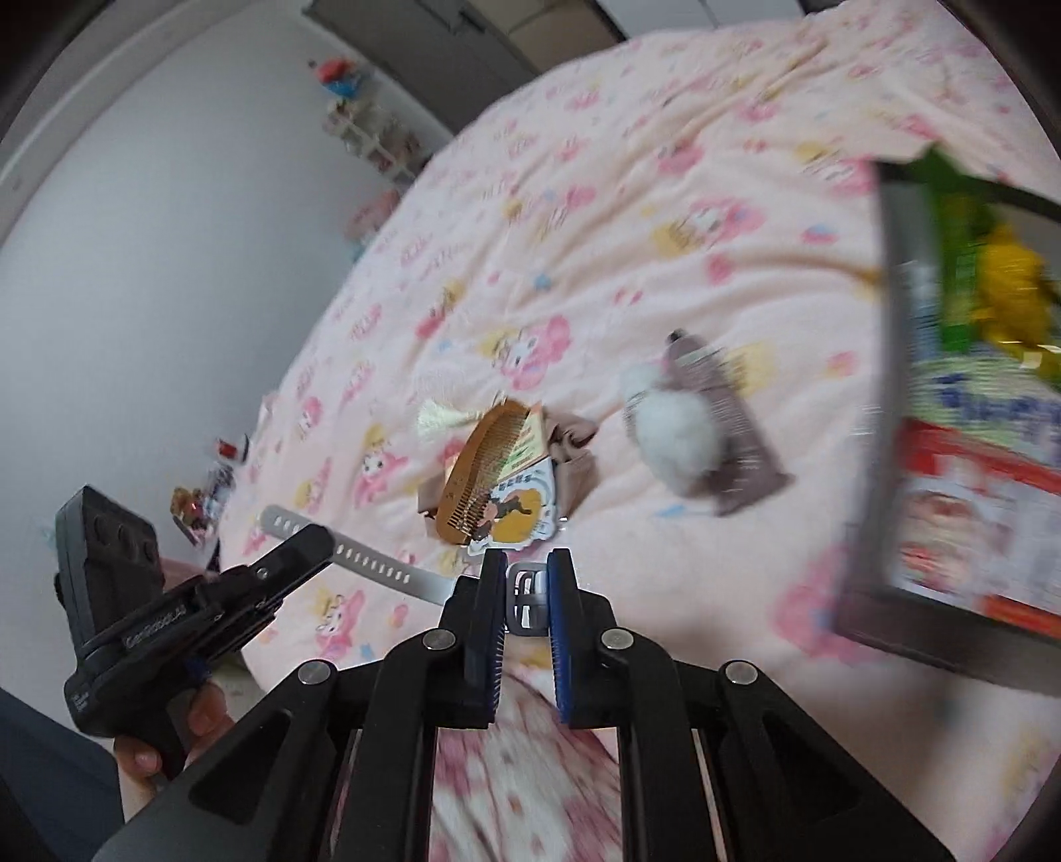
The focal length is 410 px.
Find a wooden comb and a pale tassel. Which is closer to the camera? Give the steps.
Wooden comb: at (478, 465), depth ≈ 32.4 cm
Pale tassel: at (441, 418), depth ≈ 37.6 cm
Depths: 32.4 < 37.6
Closer to the camera: wooden comb
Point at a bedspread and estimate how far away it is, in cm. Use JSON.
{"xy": [664, 166], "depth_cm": 35.7}
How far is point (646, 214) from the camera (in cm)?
34.6
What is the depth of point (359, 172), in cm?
184.0
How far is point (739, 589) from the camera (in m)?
0.173
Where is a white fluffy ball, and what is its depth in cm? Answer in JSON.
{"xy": [677, 431], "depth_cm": 18.4}
